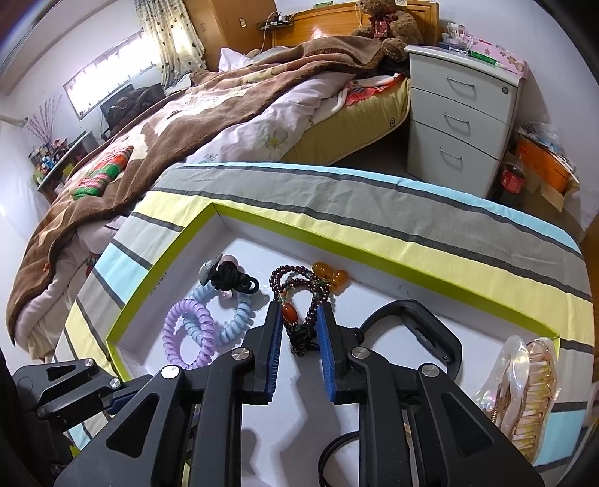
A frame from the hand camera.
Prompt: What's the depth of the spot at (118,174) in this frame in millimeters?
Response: 570

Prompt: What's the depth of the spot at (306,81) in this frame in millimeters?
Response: 543

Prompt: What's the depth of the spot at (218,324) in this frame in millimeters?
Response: 150

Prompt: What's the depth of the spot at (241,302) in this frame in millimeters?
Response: 149

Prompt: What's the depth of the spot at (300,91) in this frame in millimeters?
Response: 522

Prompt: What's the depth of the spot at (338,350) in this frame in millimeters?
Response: 79

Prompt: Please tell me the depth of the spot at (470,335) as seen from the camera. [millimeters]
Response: 108

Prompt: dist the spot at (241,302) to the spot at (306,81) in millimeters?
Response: 669

